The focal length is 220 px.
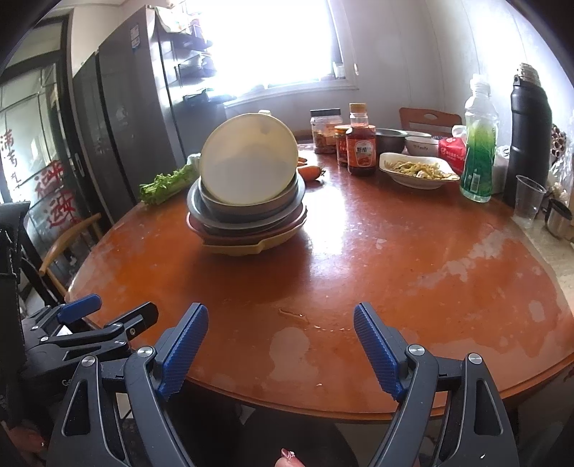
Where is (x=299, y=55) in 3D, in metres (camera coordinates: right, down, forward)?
(0.110, -1.301, 1.094)

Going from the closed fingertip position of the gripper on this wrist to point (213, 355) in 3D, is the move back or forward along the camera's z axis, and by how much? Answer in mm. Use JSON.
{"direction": "forward", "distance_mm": 31}

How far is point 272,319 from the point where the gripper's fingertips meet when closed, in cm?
6.2

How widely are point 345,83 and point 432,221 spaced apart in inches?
52.05

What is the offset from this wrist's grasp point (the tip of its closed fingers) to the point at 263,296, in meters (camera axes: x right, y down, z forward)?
(-0.020, 0.012, 0.077)

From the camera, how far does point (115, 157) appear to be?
1011 millimetres

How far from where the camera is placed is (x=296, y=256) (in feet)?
0.814

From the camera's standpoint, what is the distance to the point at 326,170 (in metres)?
0.481

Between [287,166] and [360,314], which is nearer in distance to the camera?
[360,314]

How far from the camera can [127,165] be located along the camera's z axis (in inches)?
40.44

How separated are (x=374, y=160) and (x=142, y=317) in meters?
0.460

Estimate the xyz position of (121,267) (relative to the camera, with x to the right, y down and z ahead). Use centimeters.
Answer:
(-26.2, 3.5, 28.9)

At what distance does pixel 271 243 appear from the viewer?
0.788 ft

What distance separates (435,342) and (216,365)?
17.4cm

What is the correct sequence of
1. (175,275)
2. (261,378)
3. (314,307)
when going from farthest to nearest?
(175,275) > (314,307) > (261,378)

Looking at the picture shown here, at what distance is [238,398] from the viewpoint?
0.420ft

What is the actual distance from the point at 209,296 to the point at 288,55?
163.0 cm

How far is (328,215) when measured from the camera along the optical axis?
311 millimetres

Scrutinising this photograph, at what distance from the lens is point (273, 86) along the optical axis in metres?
1.253

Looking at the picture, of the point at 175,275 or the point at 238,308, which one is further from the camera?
the point at 175,275

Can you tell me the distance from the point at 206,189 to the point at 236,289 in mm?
116

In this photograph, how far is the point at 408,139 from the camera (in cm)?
48.4

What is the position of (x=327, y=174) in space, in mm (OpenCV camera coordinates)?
(97, -156, 460)

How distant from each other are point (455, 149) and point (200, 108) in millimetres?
1279

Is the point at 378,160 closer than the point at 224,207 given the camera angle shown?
No

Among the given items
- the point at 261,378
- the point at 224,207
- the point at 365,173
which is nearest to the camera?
the point at 261,378

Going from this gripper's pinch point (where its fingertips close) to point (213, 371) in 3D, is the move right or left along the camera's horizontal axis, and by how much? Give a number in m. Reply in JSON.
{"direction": "left", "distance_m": 0.055}
